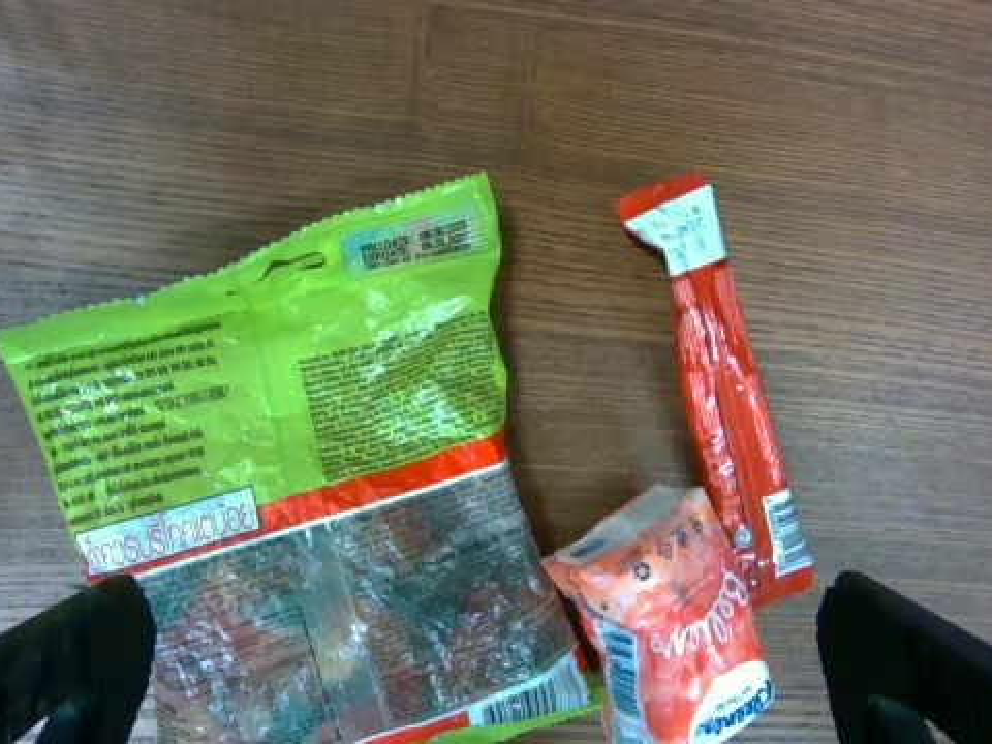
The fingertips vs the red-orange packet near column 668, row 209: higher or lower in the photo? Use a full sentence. In the photo, the fingertips appear lower than the red-orange packet near column 668, row 209.
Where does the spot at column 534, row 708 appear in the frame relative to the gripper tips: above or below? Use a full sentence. In the frame, the spot at column 534, row 708 is below the gripper tips.
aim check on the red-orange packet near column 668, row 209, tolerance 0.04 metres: no
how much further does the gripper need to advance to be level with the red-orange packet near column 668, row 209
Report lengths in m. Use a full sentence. The forward distance from the fingertips along the gripper's pointing direction to the red-orange packet near column 668, row 209 is 0.150 metres.
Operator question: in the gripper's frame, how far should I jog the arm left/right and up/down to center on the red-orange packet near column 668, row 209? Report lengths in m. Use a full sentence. The sideways and vertical offset from the gripper's axis to the red-orange packet near column 668, row 209 is 0.059 metres right and 0.024 metres up.
